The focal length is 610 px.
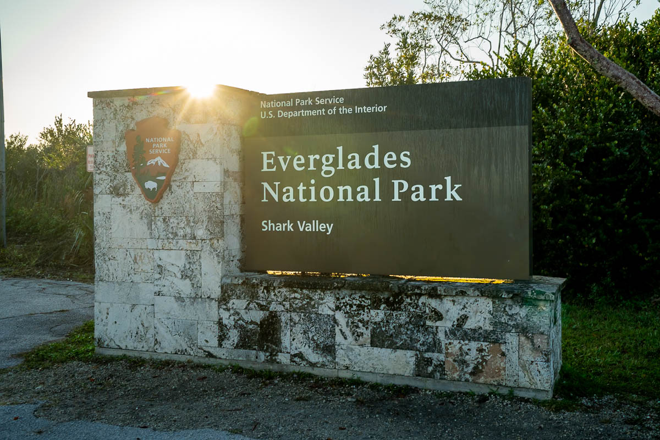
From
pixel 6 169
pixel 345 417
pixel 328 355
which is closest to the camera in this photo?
pixel 345 417

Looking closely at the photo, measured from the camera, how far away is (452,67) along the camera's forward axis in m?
20.6

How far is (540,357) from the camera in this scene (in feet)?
16.4

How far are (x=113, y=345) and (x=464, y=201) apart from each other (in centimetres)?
400

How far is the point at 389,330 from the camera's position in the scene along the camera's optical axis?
548 cm

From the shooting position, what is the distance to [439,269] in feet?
18.1

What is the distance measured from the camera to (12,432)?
15.0 feet

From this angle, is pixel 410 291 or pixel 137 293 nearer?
pixel 410 291

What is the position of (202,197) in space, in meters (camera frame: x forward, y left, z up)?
(6.09, 1.28, 0.22)

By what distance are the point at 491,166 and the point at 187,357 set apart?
11.7 ft

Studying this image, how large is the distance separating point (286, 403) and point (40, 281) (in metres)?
9.01

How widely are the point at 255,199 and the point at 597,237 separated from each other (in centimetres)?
588

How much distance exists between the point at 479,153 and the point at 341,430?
2.62m

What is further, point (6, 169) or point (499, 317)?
point (6, 169)

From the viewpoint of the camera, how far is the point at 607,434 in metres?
4.44

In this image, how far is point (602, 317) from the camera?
8672 millimetres

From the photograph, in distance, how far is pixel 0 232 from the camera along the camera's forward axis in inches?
612

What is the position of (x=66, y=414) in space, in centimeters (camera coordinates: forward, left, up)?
(496, 215, -159)

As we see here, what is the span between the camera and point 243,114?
6.23 m

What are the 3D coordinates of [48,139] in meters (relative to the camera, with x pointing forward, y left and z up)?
(27.34, 12.70, 3.63)

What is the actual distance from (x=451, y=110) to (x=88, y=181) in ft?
43.6

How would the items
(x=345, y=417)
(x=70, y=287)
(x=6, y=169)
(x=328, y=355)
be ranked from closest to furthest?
(x=345, y=417) < (x=328, y=355) < (x=70, y=287) < (x=6, y=169)

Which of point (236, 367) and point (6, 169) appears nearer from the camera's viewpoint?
point (236, 367)
